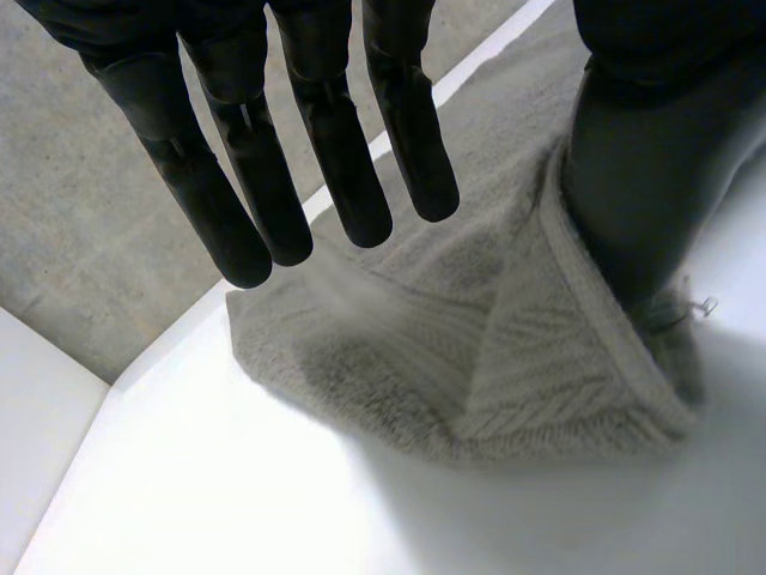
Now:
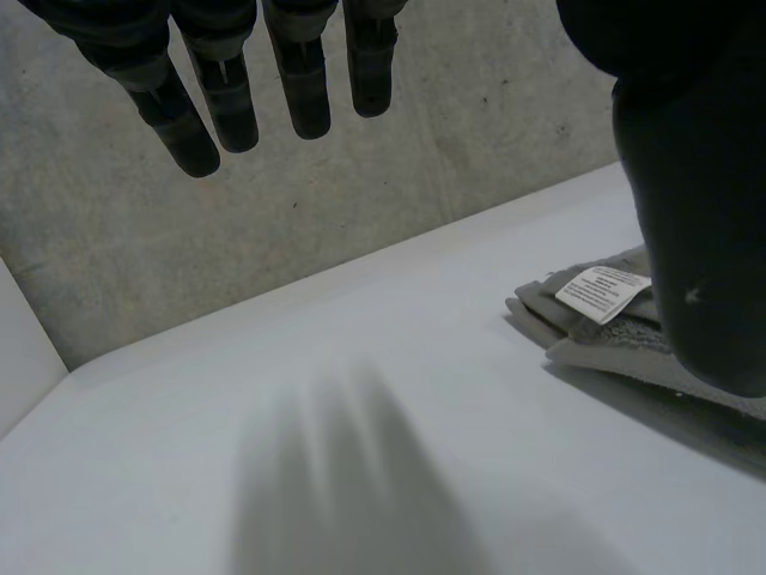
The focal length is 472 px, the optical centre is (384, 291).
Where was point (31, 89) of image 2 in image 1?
out of view
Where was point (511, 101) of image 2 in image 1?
out of view
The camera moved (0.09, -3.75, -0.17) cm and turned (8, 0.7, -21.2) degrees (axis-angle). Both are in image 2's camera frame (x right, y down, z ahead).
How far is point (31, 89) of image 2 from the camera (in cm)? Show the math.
Match in image 1: out of view, so can't triangulate
Estimated depth ~ 54.6 cm
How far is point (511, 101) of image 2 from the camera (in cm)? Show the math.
Match in image 1: out of view, so can't triangulate
Estimated depth ~ 68.7 cm
